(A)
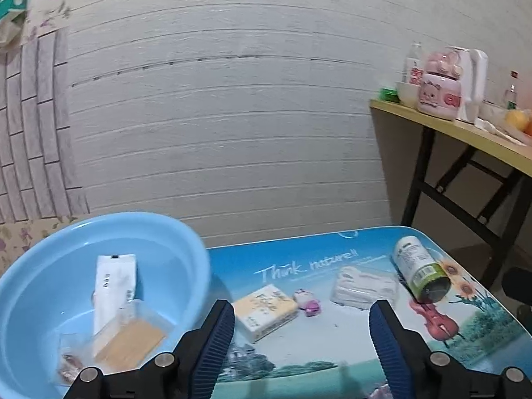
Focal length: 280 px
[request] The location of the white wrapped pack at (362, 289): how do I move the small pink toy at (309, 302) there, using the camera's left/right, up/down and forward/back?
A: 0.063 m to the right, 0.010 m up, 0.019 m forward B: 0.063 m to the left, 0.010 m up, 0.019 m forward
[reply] A
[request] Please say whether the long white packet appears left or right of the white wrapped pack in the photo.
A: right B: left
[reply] B
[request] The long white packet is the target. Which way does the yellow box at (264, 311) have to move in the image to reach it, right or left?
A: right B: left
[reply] B
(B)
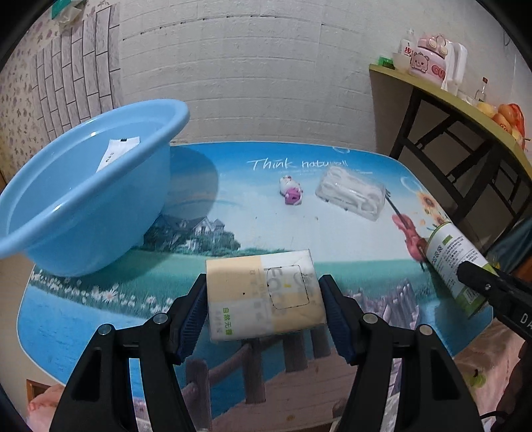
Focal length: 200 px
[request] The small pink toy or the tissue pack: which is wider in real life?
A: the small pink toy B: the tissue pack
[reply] B
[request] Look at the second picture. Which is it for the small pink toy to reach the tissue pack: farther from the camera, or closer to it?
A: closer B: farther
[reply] A
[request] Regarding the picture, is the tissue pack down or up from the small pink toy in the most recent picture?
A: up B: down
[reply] B
